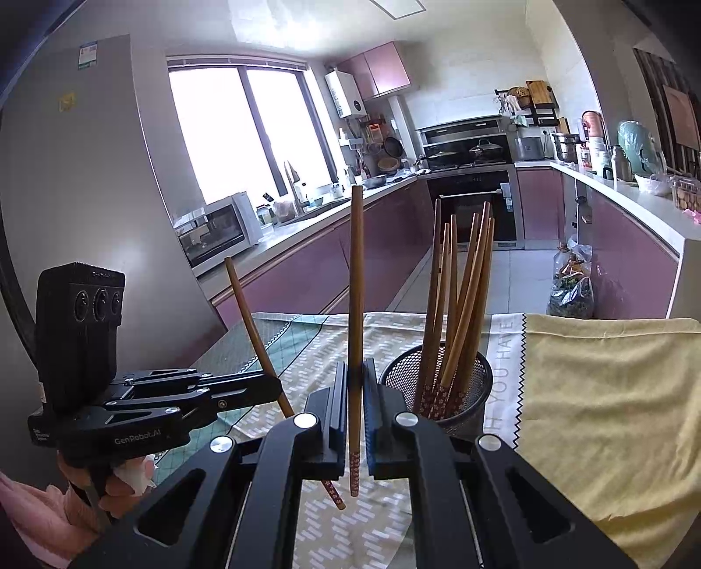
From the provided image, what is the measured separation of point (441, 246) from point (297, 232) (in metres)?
0.96

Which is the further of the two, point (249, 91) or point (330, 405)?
point (249, 91)

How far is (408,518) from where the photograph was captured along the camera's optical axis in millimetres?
173

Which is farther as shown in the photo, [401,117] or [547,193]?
[401,117]

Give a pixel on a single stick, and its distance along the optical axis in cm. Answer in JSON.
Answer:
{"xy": [356, 307], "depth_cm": 10.9}

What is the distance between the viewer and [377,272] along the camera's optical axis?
1663 mm

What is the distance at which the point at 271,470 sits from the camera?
58mm

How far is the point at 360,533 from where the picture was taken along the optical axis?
0.17 meters

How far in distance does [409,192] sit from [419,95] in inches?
48.65

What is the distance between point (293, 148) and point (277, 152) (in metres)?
0.20

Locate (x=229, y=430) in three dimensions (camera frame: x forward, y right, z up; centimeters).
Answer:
(32.6, -17.6, -18.3)

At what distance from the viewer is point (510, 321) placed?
0.34m

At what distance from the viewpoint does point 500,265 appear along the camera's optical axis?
6.488 feet

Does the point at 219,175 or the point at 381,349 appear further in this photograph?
the point at 219,175

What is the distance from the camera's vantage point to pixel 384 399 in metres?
0.09

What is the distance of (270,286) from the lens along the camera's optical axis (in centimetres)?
97.6

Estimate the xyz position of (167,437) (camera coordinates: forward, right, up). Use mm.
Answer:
(92, -86, -63)

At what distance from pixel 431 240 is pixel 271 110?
1877mm
